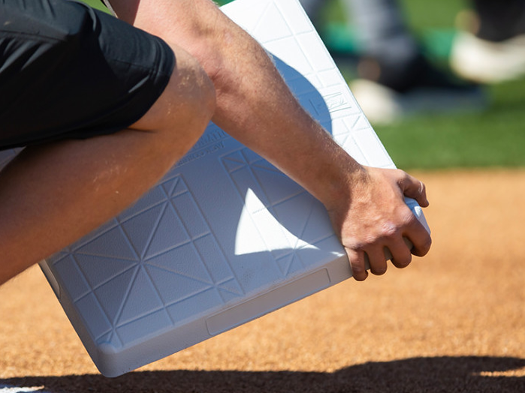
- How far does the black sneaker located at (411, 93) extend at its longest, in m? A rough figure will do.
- 0.3 m
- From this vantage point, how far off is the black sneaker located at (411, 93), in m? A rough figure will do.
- 2.7 m
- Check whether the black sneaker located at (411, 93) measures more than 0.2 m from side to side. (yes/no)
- No
